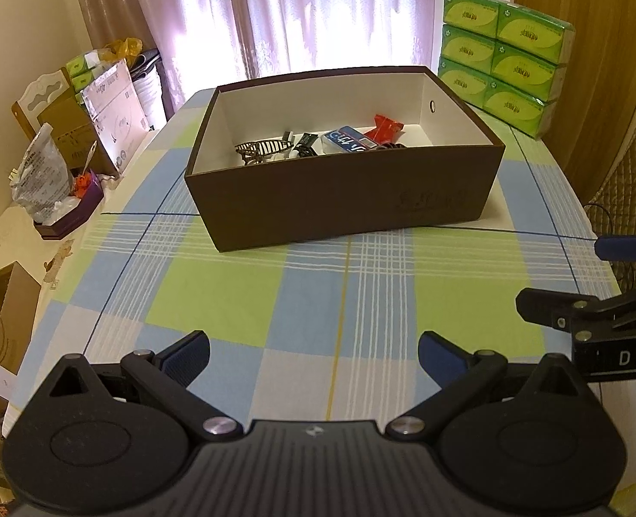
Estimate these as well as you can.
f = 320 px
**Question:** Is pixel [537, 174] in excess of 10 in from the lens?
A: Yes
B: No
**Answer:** A: Yes

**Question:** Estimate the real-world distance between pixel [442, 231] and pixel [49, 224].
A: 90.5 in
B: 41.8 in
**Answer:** B: 41.8 in

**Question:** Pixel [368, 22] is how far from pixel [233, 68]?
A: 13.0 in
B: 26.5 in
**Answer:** B: 26.5 in

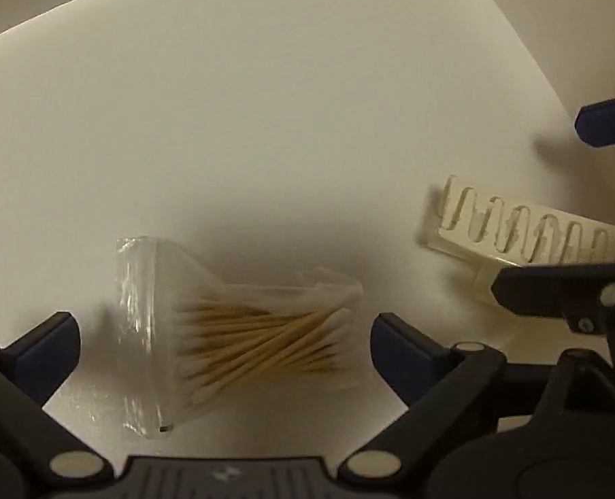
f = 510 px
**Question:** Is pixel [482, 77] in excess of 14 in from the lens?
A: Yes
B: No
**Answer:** B: No

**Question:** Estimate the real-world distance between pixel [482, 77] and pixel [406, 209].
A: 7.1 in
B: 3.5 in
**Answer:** B: 3.5 in

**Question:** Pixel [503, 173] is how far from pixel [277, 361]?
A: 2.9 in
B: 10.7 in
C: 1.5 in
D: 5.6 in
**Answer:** D: 5.6 in

